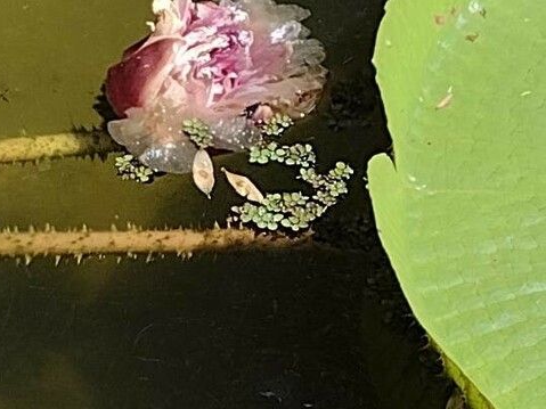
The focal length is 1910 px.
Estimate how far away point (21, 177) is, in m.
1.644
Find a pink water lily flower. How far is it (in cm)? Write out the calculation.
Location: (211, 75)
Endpoints: (108, 125), (307, 34)
Size in the image = sqrt((307 - 108)^2 + (125 - 34)^2) = 219 px
Actual size ≈ 18.7 cm
Distance from the camera = focal length * actual size / size in the image = 1910 * 18.7 / 219 = 163.1 cm
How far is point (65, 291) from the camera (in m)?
1.570
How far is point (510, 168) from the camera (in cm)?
140.7
